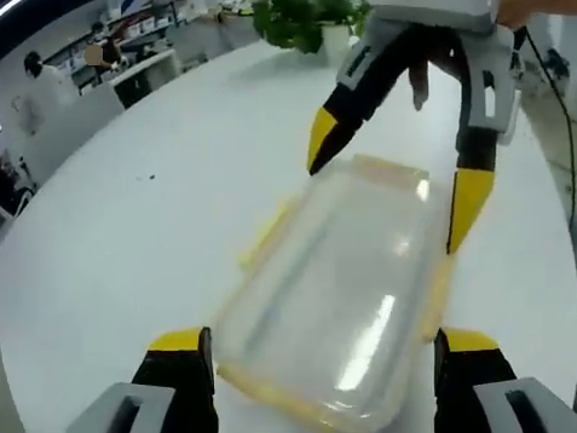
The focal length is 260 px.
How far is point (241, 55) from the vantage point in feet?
3.056

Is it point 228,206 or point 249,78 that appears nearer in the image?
point 228,206

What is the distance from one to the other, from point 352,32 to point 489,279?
0.744m

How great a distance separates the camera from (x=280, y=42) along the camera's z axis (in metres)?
0.615

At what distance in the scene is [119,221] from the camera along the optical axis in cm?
31.5

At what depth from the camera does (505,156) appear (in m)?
0.266

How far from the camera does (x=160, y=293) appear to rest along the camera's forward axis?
0.744ft

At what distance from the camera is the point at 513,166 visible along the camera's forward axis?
9.85 inches

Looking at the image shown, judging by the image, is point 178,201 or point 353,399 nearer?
point 353,399

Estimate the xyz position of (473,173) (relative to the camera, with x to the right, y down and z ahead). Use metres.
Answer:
(0.091, -0.021, 0.102)

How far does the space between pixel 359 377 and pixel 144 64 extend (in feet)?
10.371

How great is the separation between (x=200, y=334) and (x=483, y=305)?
0.682 feet

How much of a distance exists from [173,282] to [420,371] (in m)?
0.232

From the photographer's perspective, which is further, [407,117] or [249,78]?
[249,78]

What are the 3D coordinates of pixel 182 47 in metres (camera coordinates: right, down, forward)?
(-0.873, -1.278, 1.550)

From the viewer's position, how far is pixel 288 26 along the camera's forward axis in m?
0.538

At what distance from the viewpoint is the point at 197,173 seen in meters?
0.349

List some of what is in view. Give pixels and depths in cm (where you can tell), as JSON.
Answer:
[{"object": "white table", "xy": [144, 223], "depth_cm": 30.1}, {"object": "clear plastic food container", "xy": [338, 283]}, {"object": "potted plant", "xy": [300, 17], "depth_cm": 49.9}]
